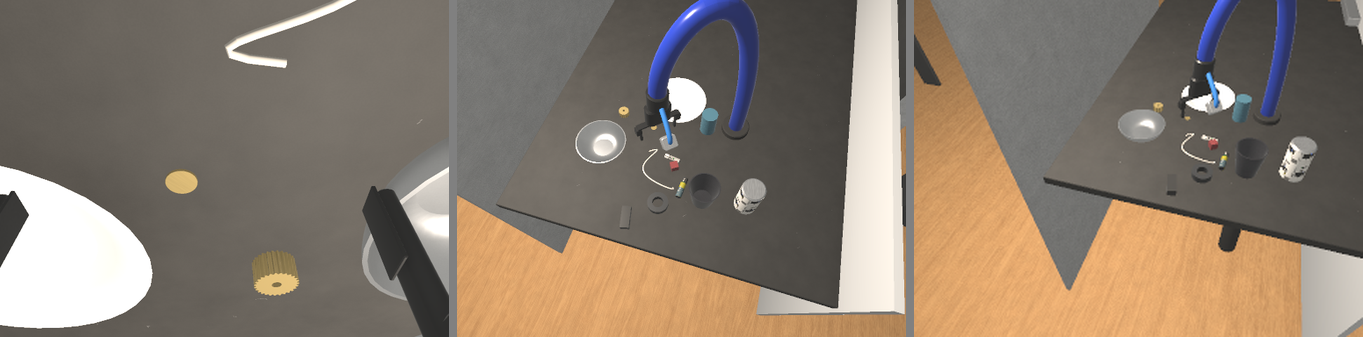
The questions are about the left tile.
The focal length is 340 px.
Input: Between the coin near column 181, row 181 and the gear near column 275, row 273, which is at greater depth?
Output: the gear
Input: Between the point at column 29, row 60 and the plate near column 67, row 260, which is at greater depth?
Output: the plate near column 67, row 260
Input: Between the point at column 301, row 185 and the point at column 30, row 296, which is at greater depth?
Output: the point at column 30, row 296
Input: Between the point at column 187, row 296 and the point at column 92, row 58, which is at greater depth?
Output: the point at column 187, row 296
